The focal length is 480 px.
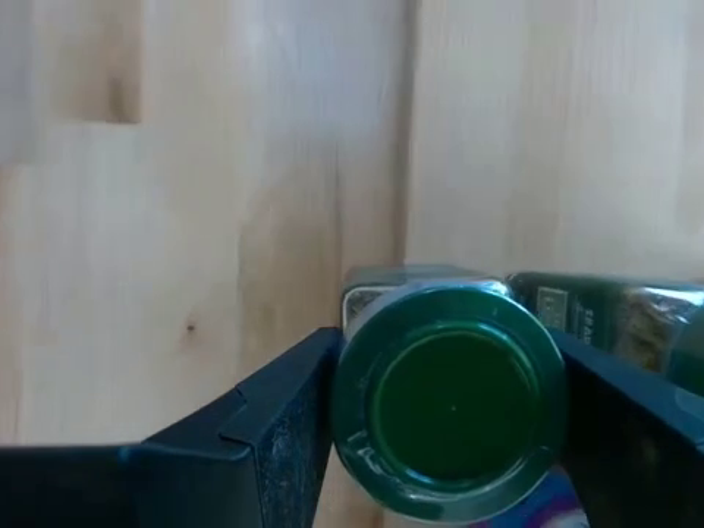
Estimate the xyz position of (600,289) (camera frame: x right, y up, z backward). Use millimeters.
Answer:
(72, -7, -132)

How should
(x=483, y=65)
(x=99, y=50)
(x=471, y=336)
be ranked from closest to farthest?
(x=471, y=336)
(x=483, y=65)
(x=99, y=50)

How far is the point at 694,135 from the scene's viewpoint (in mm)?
202

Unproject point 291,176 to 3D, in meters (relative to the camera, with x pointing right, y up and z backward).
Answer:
(-0.028, 0.041, -0.229)

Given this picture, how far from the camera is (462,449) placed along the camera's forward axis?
0.080 metres

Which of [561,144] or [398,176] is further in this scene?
[398,176]

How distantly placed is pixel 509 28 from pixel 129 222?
18.5 cm

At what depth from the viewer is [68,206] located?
0.220 m

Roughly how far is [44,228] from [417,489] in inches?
8.15

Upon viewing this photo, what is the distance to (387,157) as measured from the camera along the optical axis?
0.765ft

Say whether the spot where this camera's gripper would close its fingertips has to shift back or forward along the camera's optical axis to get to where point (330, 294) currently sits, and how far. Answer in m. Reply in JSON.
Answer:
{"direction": "forward", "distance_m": 0.125}

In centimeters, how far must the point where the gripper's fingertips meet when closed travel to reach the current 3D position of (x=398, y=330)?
3.1

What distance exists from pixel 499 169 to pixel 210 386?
0.536 ft

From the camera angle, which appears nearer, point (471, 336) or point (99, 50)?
point (471, 336)

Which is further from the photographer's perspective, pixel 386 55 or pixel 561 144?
pixel 386 55

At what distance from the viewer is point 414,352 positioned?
80mm

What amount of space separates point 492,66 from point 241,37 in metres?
0.115

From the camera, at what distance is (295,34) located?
22.6 cm

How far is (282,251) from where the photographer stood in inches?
9.05

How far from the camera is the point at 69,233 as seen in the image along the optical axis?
22.0 cm

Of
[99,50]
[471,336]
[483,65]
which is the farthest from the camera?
[99,50]

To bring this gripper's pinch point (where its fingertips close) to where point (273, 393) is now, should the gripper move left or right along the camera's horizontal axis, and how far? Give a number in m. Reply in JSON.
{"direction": "left", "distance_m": 0.032}

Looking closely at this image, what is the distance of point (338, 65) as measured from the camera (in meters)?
0.229

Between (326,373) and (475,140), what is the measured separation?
5.39 inches

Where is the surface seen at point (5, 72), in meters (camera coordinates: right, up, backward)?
(-0.146, 0.081, -0.215)

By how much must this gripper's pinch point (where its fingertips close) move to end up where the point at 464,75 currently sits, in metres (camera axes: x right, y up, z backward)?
(0.025, 0.096, -0.083)

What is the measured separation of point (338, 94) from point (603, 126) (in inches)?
4.79
